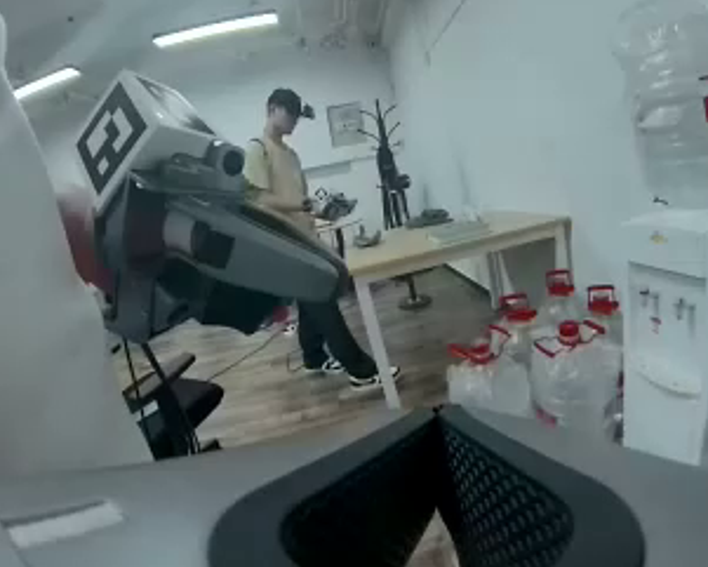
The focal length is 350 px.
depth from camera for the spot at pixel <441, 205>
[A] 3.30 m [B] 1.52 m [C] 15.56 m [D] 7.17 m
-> A
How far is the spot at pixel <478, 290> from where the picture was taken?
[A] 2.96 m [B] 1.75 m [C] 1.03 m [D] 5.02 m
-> A
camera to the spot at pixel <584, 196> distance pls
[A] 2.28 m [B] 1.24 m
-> B
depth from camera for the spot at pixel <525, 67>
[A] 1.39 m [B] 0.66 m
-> A
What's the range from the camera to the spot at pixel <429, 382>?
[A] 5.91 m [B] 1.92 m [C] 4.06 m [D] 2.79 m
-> B
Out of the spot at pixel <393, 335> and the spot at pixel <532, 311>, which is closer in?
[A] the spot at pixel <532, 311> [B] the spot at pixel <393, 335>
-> A
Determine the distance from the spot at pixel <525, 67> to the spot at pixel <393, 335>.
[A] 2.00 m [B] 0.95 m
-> A
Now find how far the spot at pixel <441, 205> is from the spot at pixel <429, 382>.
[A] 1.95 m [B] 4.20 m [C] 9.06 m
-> A
